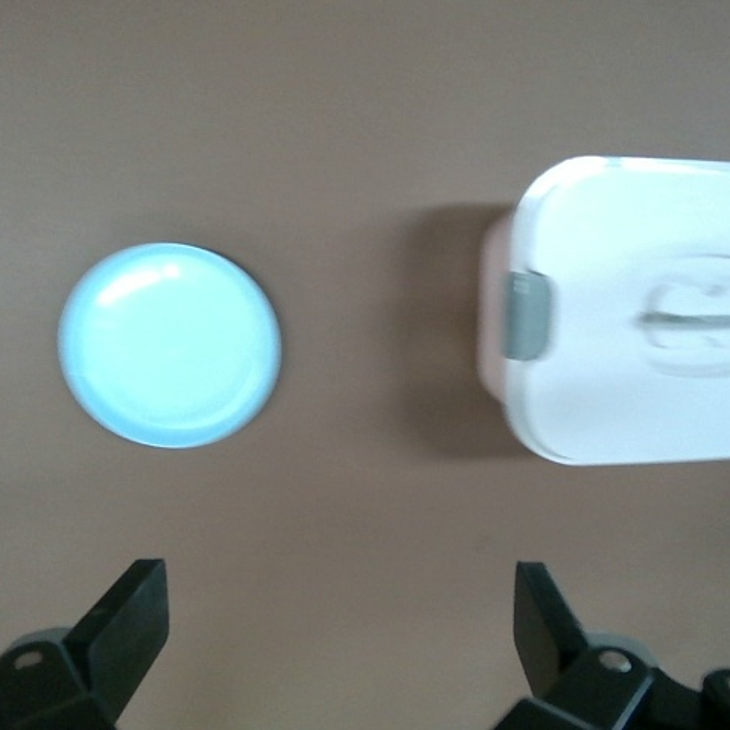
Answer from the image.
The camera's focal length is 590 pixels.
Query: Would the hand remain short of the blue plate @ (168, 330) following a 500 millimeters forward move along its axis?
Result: no
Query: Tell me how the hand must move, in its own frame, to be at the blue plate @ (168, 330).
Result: 18.1 centimeters left, 6.6 centimeters up, 37.8 centimeters forward
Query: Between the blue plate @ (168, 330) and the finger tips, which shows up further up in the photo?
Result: the blue plate @ (168, 330)
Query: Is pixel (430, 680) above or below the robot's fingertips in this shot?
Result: below
